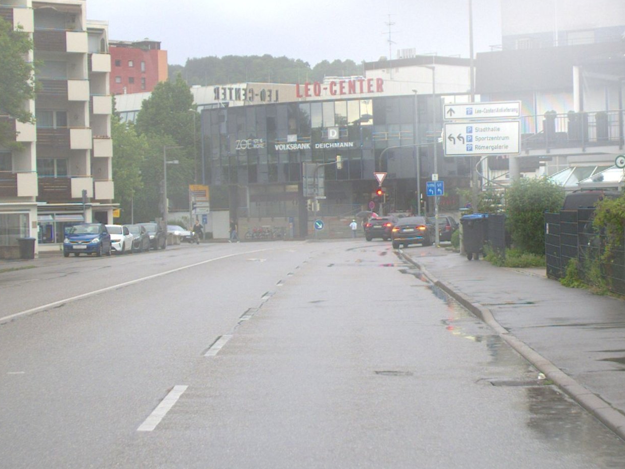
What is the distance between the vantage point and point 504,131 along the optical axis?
50.0 meters

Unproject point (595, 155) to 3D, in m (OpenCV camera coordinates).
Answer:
(10.09, -2.79, 61.77)

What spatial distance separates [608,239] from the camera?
27266 millimetres

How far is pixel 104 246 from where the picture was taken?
77.8m

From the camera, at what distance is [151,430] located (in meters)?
11.7

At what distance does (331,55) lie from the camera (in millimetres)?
50503

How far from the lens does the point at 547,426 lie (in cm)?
4950

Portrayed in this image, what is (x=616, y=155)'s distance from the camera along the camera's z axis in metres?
61.4

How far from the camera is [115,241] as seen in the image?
78000 mm

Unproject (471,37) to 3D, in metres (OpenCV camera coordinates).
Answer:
(4.58, -5.65, 50.06)

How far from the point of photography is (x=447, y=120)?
50.7m

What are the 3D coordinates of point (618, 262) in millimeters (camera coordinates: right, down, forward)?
(4466, 402, 25274)
